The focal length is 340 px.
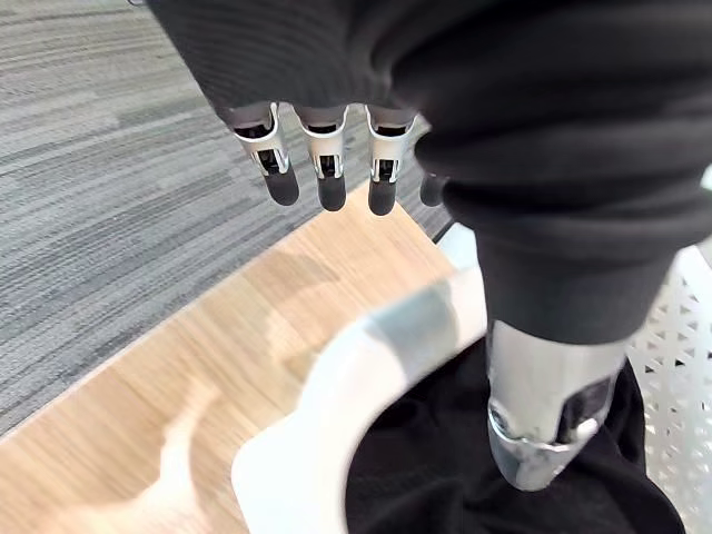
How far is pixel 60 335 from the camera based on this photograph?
1.623 feet

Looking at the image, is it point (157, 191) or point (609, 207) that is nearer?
point (609, 207)

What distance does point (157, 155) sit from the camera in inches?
27.06

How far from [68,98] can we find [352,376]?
868 millimetres

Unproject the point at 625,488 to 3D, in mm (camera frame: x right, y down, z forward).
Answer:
(105, 85, 134)

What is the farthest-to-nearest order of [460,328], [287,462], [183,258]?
[183,258]
[460,328]
[287,462]

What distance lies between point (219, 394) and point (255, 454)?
3.7 centimetres

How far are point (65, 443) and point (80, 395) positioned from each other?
0.016 meters

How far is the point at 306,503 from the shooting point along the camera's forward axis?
96 millimetres

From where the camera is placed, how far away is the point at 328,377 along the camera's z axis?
110mm

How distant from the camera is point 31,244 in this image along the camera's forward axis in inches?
20.48

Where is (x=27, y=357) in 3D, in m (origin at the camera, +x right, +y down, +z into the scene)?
(-0.471, 0.112, 0.466)

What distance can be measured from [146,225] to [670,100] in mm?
733

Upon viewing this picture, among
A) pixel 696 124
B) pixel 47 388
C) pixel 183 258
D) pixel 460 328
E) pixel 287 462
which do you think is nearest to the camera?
pixel 696 124

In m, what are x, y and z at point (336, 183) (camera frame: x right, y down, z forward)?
(-0.015, -0.049, 0.174)

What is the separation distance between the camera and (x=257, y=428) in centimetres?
14.8

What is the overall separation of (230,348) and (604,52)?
0.524 feet

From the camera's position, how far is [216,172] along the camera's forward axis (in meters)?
0.739

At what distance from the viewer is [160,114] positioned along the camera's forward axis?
727mm

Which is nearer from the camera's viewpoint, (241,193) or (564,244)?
(564,244)

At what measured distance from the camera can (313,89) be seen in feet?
0.229

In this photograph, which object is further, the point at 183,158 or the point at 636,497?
the point at 183,158

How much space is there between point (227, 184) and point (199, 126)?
6.18 inches
